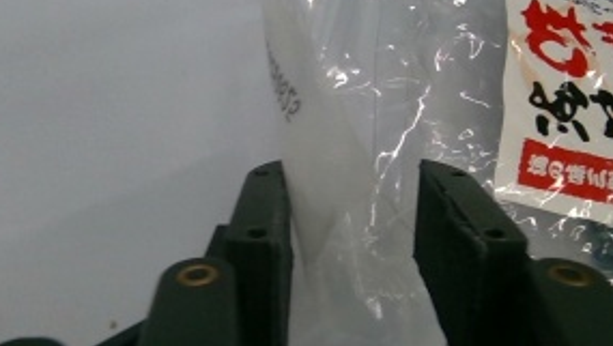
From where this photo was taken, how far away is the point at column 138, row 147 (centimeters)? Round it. Around 12 centimeters.
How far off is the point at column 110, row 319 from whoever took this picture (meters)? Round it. Depth: 0.10 meters.
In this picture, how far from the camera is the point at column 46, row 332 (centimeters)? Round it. Close to 10 centimeters.
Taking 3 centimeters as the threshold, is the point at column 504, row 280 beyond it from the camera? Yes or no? yes
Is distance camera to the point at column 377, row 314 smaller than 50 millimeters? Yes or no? no
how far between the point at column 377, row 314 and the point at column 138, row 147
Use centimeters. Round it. My estimate is 7 centimeters.
